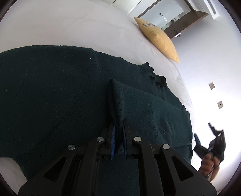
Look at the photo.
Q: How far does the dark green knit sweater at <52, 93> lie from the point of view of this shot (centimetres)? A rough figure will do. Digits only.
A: 12
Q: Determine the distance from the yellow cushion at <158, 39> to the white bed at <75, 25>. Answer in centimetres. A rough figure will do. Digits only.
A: 53
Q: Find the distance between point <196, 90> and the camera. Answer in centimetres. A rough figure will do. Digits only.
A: 126
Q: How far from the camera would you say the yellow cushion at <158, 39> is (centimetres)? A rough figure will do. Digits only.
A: 48
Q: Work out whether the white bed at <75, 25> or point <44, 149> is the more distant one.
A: white bed at <75, 25>
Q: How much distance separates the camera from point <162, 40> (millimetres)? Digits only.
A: 497
